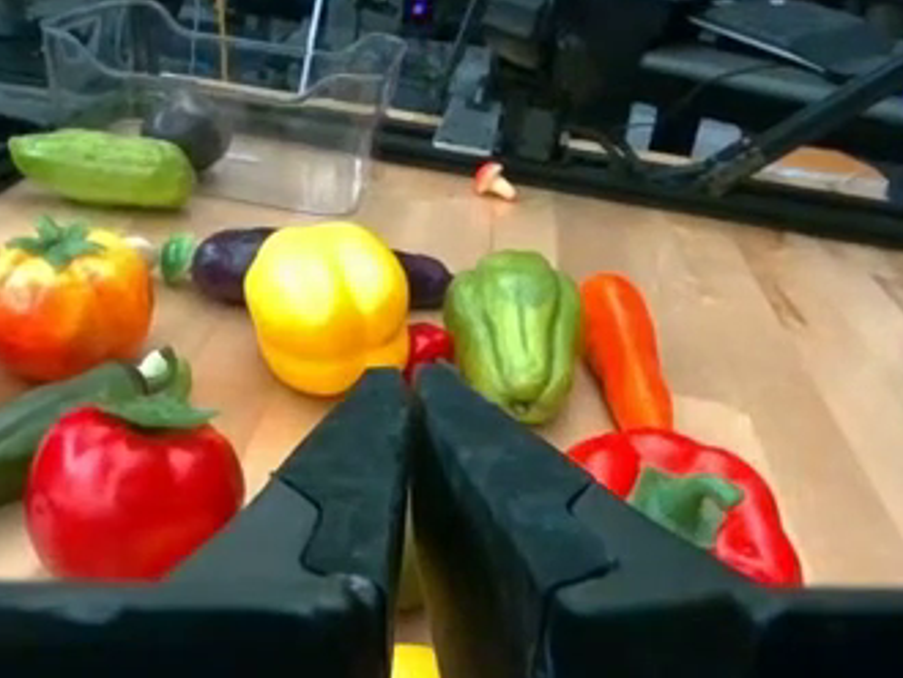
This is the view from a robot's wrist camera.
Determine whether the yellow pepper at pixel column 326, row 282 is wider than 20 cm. no
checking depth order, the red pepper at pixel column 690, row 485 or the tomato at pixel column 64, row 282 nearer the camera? the red pepper
